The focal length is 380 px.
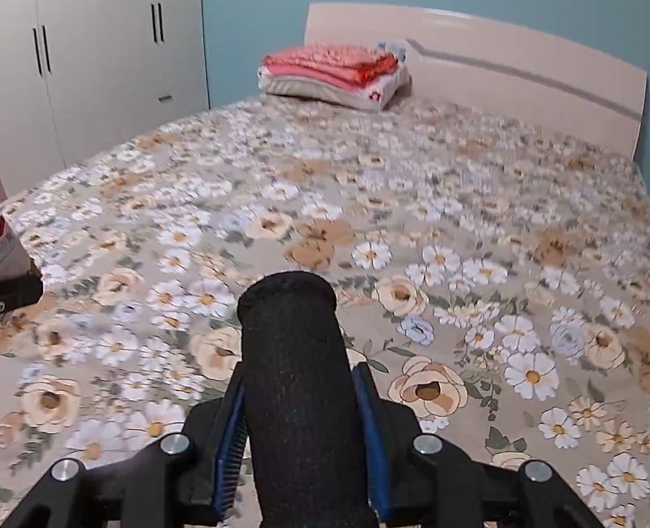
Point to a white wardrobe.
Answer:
(89,31)

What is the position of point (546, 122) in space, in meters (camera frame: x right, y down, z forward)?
(0.994, -0.641, 1.371)

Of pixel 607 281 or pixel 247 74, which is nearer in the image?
pixel 607 281

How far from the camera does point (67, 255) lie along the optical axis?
0.578 metres

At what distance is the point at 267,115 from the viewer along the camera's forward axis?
135.8 cm

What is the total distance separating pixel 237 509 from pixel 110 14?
2.337 meters

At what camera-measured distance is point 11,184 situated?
1.395 meters

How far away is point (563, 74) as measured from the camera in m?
1.244

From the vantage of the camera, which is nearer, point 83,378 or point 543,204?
point 83,378

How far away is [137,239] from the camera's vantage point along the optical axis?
614mm

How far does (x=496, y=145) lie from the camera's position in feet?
3.782

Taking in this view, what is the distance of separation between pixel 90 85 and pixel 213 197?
5.296 ft

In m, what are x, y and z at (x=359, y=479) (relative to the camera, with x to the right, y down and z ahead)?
(0.009, 0.051, 0.078)

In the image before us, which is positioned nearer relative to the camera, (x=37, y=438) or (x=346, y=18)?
(x=37, y=438)

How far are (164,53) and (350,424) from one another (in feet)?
8.322

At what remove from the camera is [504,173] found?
0.955m

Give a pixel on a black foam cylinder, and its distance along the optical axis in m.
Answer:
(304, 420), 0.086 m

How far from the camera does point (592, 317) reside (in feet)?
1.581

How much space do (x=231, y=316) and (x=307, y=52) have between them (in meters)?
1.471
